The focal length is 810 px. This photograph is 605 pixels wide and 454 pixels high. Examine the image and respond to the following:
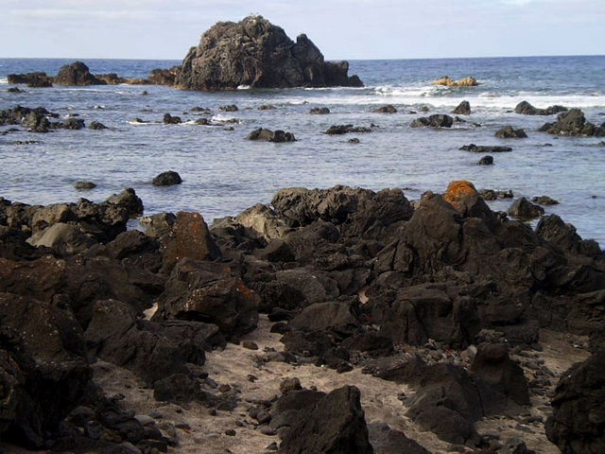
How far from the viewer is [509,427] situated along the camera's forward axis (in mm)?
8078

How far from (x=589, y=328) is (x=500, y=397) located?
10.8 ft

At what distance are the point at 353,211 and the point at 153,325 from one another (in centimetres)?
870

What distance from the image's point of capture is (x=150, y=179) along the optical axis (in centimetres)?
2642

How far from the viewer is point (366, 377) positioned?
881cm

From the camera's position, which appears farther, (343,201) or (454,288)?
(343,201)

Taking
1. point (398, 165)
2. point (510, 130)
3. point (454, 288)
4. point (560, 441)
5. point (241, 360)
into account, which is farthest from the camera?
point (510, 130)

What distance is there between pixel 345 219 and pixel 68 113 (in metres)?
36.3

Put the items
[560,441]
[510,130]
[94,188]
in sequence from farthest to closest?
[510,130] → [94,188] → [560,441]

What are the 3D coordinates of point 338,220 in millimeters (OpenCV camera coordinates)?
(776, -131, 17375)

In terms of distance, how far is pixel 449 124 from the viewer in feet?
144

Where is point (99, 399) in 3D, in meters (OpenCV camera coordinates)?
(-1.75, 1.49, 7.02)

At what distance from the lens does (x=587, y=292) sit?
12.1 meters

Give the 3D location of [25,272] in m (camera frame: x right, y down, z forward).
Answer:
(-2.80, 0.46, 8.25)

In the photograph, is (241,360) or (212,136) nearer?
(241,360)

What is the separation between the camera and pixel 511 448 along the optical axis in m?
7.31

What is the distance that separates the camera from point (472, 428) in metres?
7.62

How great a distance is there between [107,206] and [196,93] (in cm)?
5788

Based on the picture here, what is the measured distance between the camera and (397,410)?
805cm

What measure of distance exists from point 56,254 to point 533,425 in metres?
6.28

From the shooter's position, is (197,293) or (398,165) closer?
(197,293)

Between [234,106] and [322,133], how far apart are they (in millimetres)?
15530

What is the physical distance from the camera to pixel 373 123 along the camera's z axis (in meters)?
45.7
